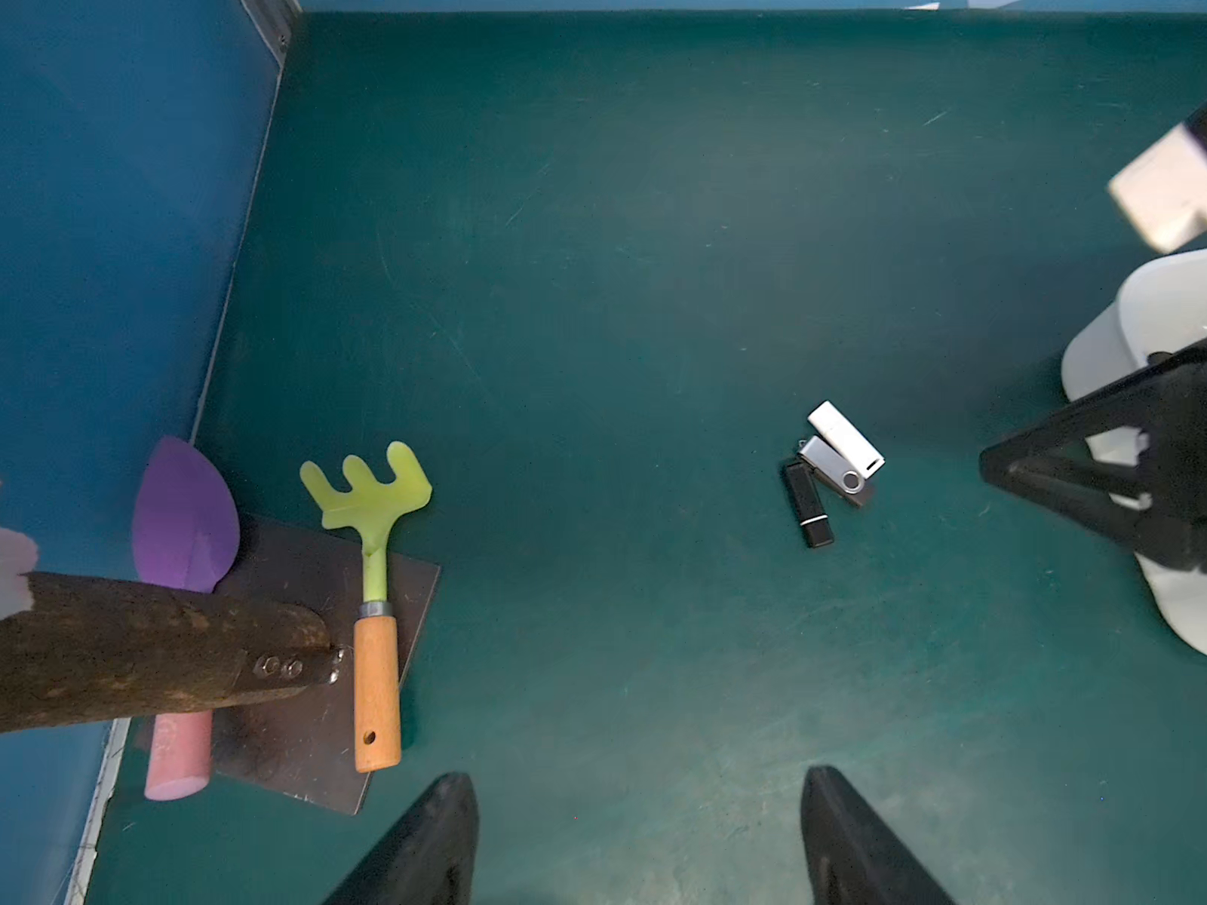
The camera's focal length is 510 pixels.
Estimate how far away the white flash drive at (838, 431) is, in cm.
32.6
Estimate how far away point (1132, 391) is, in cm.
17.7
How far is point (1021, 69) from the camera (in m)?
0.441
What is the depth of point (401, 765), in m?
0.297
